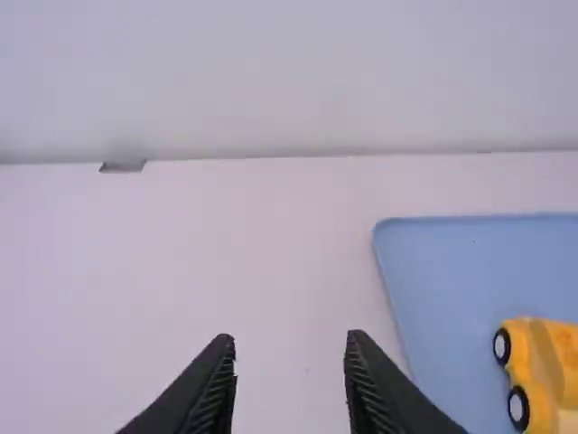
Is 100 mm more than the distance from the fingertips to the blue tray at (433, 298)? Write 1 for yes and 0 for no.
0
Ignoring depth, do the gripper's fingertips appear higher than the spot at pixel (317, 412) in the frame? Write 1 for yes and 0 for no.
1
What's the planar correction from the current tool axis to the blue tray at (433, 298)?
right: 139 mm, down: 147 mm
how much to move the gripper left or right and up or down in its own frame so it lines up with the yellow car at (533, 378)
right: 171 mm, down: 136 mm
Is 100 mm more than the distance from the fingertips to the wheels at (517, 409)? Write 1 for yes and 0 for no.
0
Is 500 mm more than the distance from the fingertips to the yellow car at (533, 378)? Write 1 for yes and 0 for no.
1
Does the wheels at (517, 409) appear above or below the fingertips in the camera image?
below
